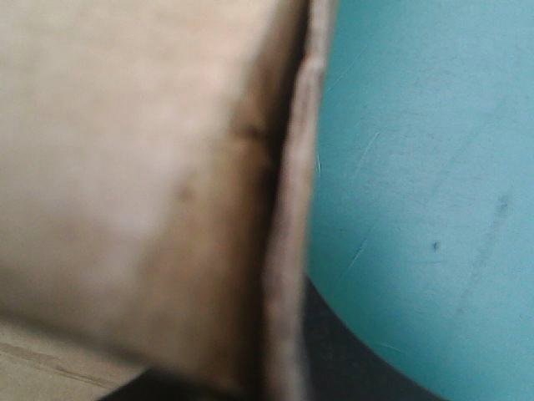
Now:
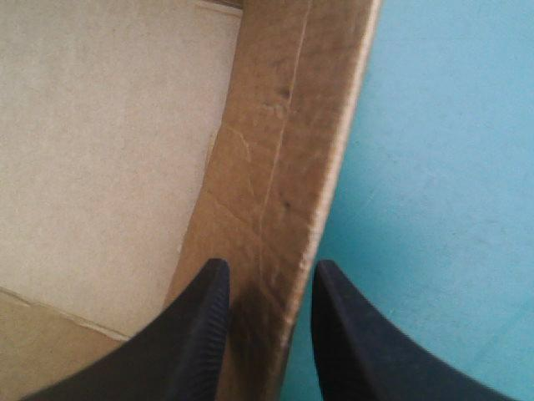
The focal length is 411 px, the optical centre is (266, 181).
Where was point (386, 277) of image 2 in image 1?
[379, 105]
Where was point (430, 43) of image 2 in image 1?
out of view
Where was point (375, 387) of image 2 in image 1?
on the gripper
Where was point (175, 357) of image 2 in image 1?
on the gripper
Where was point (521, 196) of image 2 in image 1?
[487, 33]
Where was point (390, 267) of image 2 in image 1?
[382, 98]
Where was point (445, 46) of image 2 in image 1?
out of view
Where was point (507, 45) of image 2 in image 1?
out of view
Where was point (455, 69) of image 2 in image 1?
out of view
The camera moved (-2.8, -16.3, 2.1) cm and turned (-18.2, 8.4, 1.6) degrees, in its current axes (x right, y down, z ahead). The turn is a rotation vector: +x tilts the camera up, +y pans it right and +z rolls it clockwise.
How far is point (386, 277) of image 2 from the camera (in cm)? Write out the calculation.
Same point in image 1: (379, 105)
Lens distortion: small
Corrected for the turn = (379, 105) rotated by (18.2, -8.4, -1.6) degrees = (321, -42)
Shift in y = -42 - 277 = -319 px
Pixels from centre = -42 - 181 = -223 px
Depth = (focal length * move down - pixels from centre * move ahead) / shift = (411 * (-16.3) - (-223) * 2.1) / (-319) = (-6699.3 - (-468.3)) / (-319) = -6231 / (-319) = 19.5 cm
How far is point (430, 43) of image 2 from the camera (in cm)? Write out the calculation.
Same point in image 1: out of view, so can't triangulate
Depth by eye ≈ 19.4 cm
